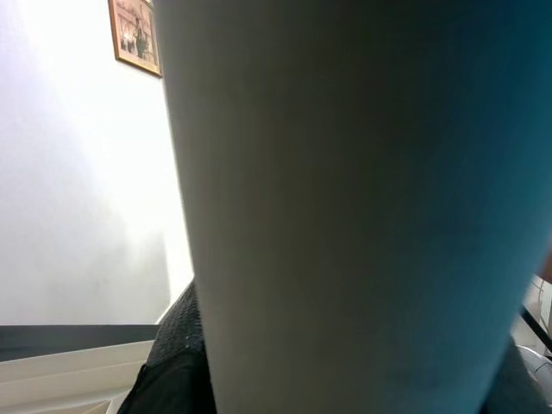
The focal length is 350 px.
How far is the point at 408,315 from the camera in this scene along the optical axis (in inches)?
2.34

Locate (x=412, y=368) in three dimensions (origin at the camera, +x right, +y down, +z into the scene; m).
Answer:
(0.024, 0.029, 0.063)

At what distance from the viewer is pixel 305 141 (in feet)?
0.180

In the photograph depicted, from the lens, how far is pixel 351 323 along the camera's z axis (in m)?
0.061

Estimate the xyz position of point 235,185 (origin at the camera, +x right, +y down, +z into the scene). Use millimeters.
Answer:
(-7, -4, 60)

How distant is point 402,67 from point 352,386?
56 mm

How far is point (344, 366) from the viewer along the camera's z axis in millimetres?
64

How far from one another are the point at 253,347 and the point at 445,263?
0.123ft

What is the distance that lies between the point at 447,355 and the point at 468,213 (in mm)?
26

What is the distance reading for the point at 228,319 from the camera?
0.067 meters

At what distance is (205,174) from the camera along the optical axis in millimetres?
64

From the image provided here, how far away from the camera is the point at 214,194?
64mm

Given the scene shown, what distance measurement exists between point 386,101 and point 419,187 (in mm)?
14

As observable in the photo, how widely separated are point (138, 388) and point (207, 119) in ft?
0.161

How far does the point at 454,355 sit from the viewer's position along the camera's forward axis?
0.062m

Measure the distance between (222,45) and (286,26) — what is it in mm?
10

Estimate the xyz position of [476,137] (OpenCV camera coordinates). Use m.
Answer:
(0.029, -0.010, 0.051)

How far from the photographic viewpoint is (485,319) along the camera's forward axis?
62mm
